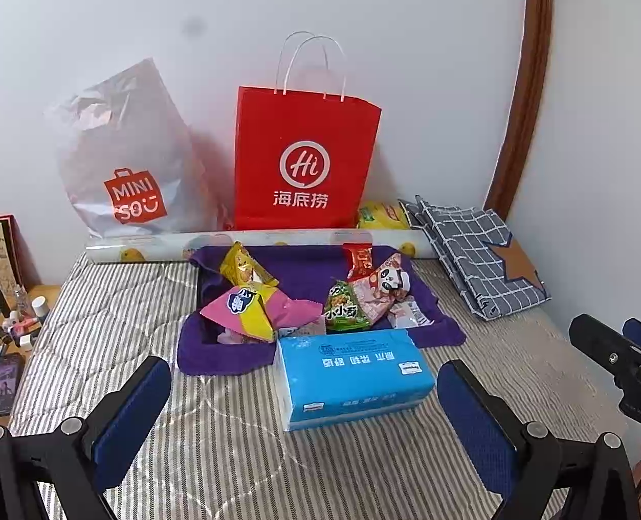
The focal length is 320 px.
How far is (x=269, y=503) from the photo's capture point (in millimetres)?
214

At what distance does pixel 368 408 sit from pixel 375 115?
0.43 metres

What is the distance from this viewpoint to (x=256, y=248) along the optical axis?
493 mm

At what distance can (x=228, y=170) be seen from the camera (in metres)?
0.60

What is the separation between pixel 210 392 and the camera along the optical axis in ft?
1.00

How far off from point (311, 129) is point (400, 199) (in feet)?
1.06

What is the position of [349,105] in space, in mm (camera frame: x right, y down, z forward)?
(48, -246, 459)

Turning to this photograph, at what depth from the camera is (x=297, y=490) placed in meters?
0.23

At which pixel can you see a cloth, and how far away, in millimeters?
[308,275], 505 millimeters

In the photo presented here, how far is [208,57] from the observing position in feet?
1.53

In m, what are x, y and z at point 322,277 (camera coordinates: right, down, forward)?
(0.003, 0.028, 0.507)

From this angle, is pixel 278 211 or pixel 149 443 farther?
pixel 278 211

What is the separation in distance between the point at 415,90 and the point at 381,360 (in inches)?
22.72

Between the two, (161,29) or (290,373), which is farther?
(161,29)

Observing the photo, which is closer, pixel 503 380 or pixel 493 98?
pixel 503 380

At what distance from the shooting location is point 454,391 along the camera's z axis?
94 mm

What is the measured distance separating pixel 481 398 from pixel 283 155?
47.7 cm

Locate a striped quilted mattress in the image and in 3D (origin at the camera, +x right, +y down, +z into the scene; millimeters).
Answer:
(145,311), at (-241, 70, 382)

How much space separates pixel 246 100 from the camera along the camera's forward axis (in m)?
0.42
